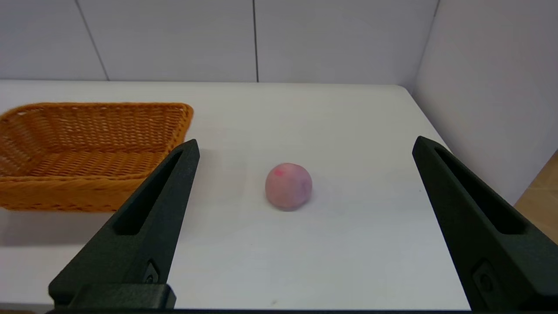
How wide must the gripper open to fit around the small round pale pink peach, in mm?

A gripper closing on the small round pale pink peach needs an opening of about 58 mm.

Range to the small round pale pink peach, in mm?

The small round pale pink peach appears at a camera distance of 329 mm.

